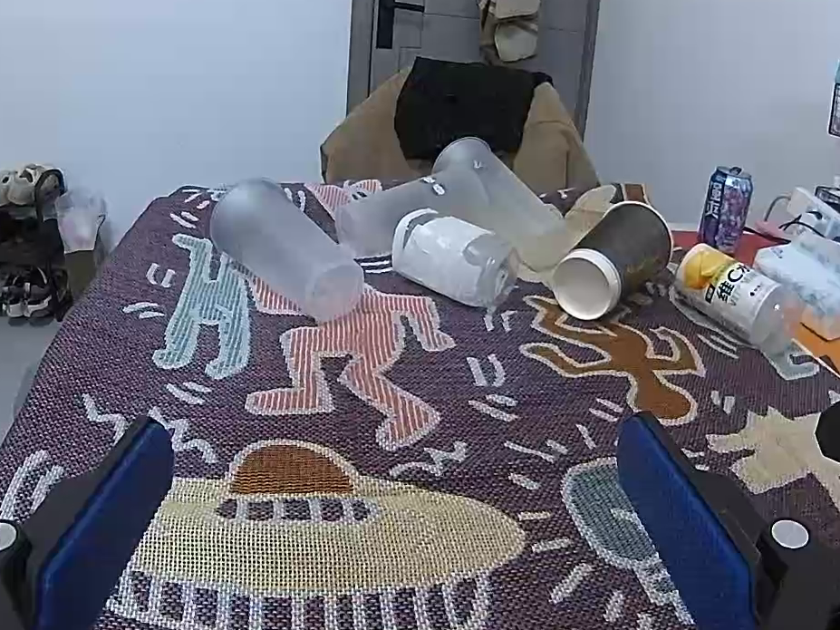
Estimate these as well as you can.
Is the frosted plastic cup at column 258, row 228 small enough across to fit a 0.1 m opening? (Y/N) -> Y.
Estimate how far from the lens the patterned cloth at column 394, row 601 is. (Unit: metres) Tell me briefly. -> Around 0.225 m.
